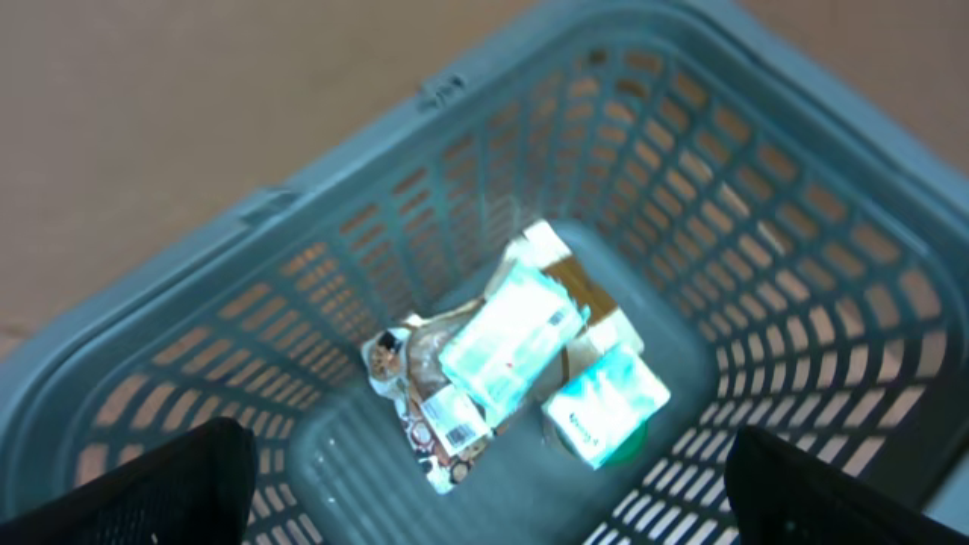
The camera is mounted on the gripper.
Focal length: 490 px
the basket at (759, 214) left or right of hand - right
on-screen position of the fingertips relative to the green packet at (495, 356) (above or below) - below
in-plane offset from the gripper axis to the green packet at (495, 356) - 1 centimetre to the right, 16 centimetres down
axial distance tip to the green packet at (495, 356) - 26 centimetres
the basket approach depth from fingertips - 24 centimetres
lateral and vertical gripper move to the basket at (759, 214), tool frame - 18 centimetres right, 4 centimetres down
